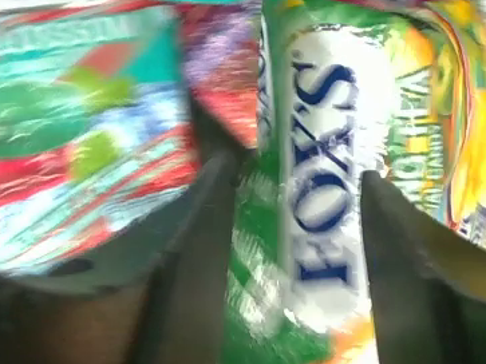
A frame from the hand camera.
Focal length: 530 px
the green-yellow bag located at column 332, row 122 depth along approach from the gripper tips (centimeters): 2
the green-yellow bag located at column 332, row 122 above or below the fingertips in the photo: above
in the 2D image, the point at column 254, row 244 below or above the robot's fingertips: below
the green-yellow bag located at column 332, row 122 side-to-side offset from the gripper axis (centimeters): 1 right
